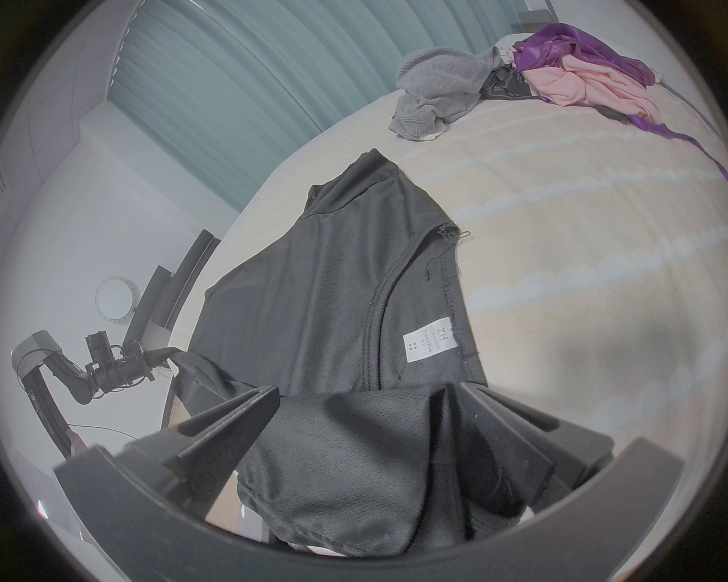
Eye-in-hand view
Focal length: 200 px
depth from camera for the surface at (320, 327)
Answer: Maybe 16.1 centimeters.
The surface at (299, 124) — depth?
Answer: 120.7 centimeters or so.
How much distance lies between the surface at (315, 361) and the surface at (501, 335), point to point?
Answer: 13.0 centimeters
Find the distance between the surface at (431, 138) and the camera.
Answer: About 23.2 centimeters from the camera.
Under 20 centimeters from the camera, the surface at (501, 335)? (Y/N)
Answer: Y
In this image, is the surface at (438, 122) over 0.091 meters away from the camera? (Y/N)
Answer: Y
